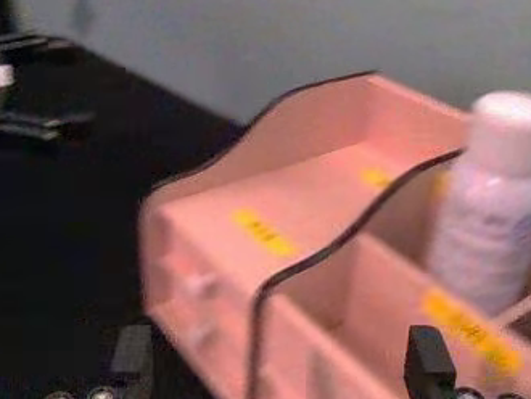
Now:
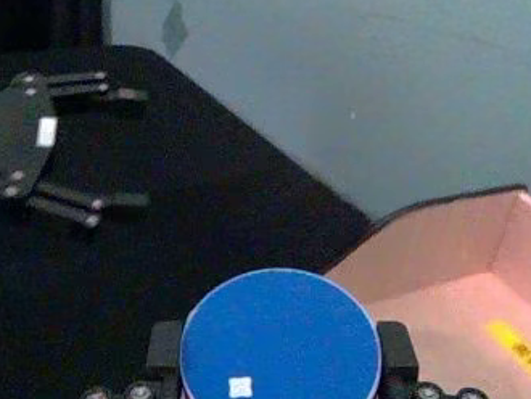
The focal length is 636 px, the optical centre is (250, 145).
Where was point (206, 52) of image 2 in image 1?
[116, 29]
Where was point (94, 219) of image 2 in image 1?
[51, 134]
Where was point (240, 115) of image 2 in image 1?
[154, 79]
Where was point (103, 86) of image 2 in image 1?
[43, 39]
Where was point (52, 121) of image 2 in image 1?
[7, 67]
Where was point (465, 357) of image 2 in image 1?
[346, 193]
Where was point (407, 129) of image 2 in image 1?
[293, 59]
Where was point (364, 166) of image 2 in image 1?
[264, 98]
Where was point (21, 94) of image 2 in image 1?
out of view
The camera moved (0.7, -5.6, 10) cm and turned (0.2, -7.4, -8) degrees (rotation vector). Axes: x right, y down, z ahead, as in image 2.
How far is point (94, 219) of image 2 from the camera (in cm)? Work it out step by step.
Same point in image 1: (51, 134)
Lens distortion: small
Without the rotation = (51, 134) rotated by (-0.2, 7.4, 8) degrees = (141, 115)
Shift in y = 115 − 219 = -104 px
Pixels from centre = 115 − 145 = -30 px
Depth = (focal length × move down − pixels from centre × move ahead) ÷ shift = (636 × (-5.6) − (-30) × 10) ÷ (-104) = (-3561.6 − (-300)) ÷ (-104) = -3261.6 ÷ (-104) = 31.4 cm
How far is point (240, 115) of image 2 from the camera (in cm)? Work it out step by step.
Same point in image 1: (154, 79)
Lens distortion: small
Without the rotation = (154, 79) rotated by (-0.2, 7.4, 8) degrees = (246, 75)
Shift in y = 75 − 115 = -40 px
Pixels from centre = 75 − 145 = -70 px
Depth = (focal length × move down − pixels from centre × move ahead) ÷ shift = (636 × (-5.6) − (-70) × 10) ÷ (-40) = (-3561.6 − (-700)) ÷ (-40) = -2861.6 ÷ (-40) = 71.5 cm
